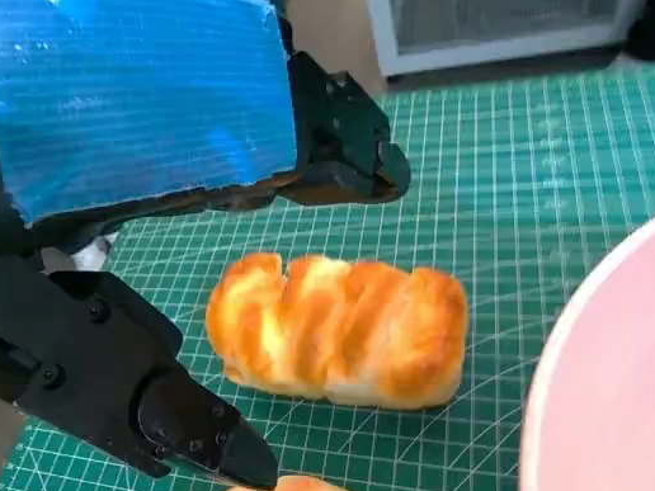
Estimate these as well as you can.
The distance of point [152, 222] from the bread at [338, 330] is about 0.183 m.
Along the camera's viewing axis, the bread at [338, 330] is 0.195 m out.
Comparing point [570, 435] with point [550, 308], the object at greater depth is point [550, 308].
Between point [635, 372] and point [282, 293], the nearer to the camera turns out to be point [635, 372].
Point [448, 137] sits 0.308 m from the camera.
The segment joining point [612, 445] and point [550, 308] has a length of 0.082 m.
